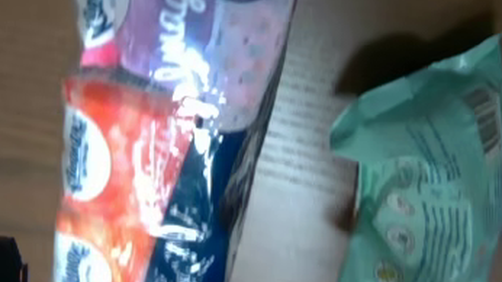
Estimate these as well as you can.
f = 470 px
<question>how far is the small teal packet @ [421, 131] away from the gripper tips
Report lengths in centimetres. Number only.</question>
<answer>9.9</answer>
